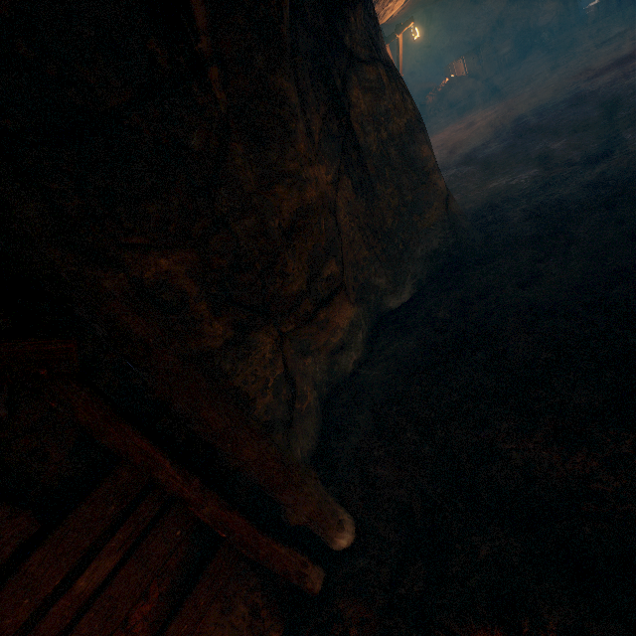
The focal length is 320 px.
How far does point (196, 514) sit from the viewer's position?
6.56 ft

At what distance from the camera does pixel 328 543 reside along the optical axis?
112 inches

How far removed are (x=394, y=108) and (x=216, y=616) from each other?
6212 millimetres

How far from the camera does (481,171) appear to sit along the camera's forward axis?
8227mm

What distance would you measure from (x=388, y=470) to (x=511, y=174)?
7289 mm

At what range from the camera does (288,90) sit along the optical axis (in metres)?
3.04

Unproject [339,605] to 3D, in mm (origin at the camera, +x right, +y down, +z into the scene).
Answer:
(170, 2288, 2529)

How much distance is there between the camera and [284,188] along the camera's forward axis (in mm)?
3209

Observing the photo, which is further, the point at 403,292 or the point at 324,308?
the point at 403,292

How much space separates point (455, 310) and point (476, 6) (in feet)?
83.6

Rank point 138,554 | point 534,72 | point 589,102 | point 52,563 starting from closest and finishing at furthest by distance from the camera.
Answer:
point 52,563, point 138,554, point 589,102, point 534,72

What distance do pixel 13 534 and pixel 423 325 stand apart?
4.50m

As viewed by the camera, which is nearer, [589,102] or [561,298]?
[561,298]

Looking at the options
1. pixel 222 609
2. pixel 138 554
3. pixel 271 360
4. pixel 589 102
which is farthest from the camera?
pixel 589 102

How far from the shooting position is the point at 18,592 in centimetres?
158

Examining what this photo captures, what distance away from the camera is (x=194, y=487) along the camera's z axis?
6.54ft

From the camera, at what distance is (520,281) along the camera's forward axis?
173 inches

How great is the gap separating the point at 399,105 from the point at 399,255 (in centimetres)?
229

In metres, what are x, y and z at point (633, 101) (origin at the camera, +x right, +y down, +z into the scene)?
(6.73, -4.61, 6.79)

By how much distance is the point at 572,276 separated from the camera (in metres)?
3.93

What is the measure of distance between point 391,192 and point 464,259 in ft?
5.77

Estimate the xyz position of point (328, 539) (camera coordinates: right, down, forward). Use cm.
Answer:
(9, 195, 280)

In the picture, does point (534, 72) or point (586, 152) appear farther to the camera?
point (534, 72)
